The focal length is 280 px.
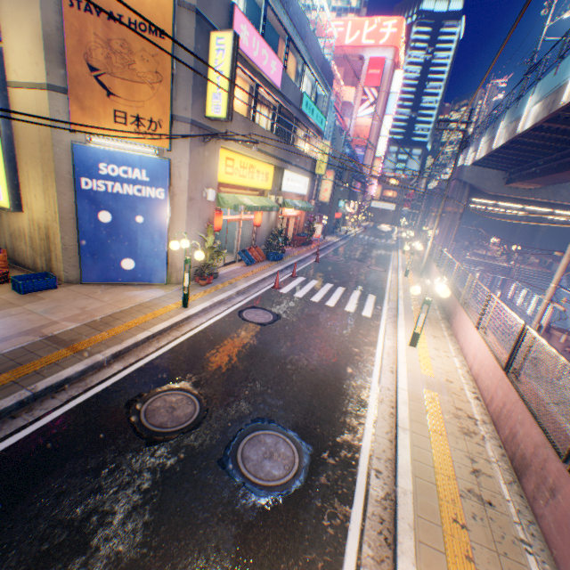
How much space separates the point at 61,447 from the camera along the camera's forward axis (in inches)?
174

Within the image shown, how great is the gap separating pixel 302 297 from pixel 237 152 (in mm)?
7019

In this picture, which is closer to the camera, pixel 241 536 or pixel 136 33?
pixel 241 536

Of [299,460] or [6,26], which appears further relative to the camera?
[6,26]

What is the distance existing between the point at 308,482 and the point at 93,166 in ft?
32.9

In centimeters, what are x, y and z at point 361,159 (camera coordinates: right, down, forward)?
(1374, -2257, 5141)

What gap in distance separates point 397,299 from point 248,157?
9886 millimetres

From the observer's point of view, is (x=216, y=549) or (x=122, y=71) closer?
(x=216, y=549)

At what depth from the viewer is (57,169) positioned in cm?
852

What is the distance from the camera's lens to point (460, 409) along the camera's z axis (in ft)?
21.4

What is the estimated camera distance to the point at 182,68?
8.87 metres

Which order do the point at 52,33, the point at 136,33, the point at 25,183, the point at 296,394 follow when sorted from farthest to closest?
the point at 25,183
the point at 52,33
the point at 296,394
the point at 136,33

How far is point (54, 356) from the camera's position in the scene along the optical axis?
6055 millimetres

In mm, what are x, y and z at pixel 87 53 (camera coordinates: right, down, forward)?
(-5383, -6307, 7777)

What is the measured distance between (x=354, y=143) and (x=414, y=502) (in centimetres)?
5595

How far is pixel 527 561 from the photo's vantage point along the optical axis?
3.73 meters

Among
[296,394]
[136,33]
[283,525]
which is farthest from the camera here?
[296,394]

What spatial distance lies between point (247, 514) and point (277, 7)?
17461mm

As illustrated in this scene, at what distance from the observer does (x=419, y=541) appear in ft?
12.3

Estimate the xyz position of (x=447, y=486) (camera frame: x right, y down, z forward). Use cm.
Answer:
(261, 324, 458)

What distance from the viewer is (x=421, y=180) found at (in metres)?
31.5

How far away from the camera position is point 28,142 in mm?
8633

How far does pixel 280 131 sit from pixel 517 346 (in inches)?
637
